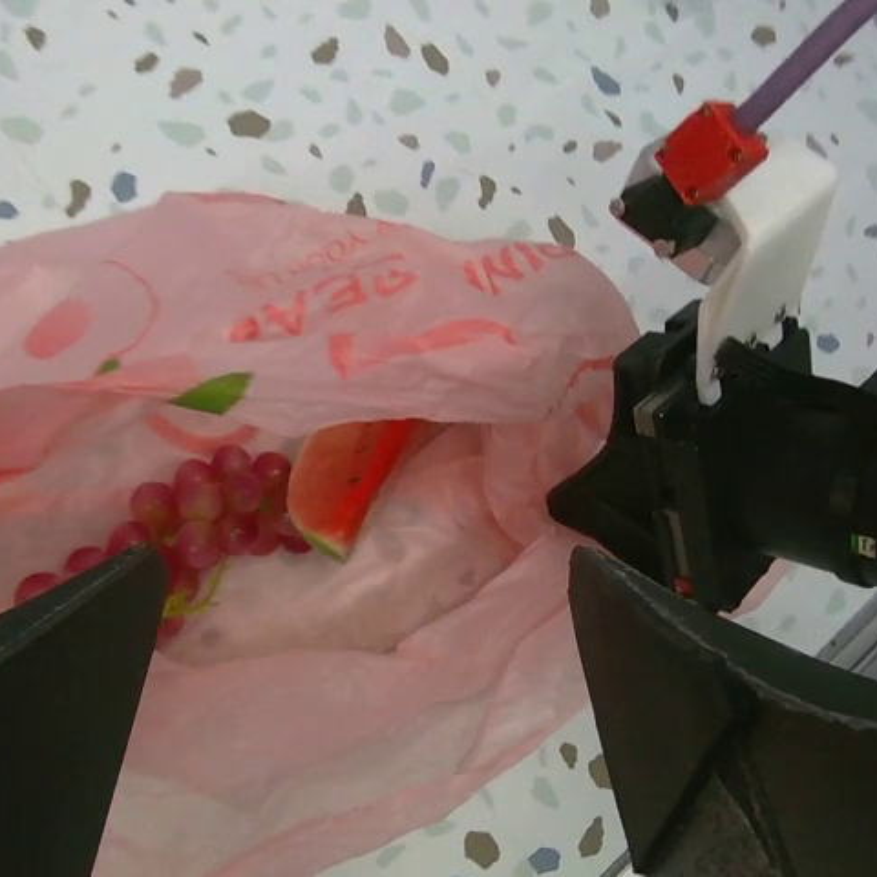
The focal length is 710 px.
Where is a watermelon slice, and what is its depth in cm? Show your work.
Location: (348, 461)
Opposite edges: (304, 446), (378, 491)
Size in the image = sqrt((378 - 304)^2 + (491 - 446)^2) = 87 px
Actual size ≈ 3.5 cm
Distance = focal length * actual size / size in the image = 710 * 3.5 / 87 = 28.6 cm
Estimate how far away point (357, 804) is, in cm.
29.9
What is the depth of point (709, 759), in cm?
8.4
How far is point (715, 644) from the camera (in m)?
0.09
